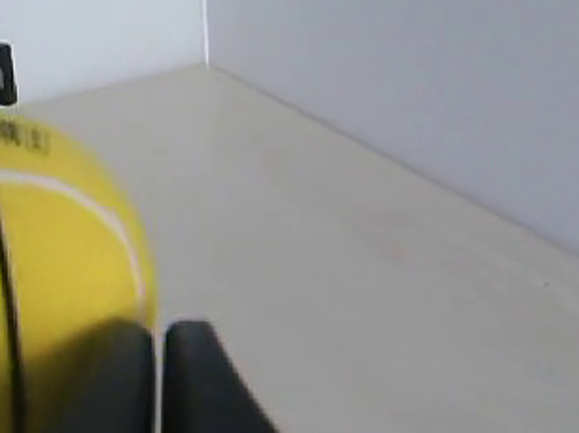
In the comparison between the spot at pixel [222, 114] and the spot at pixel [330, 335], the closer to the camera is the spot at pixel [330, 335].
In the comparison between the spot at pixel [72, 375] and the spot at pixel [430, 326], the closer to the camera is the spot at pixel [72, 375].
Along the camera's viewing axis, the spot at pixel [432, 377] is 51 cm out.
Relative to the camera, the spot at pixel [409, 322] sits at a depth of 56 cm.
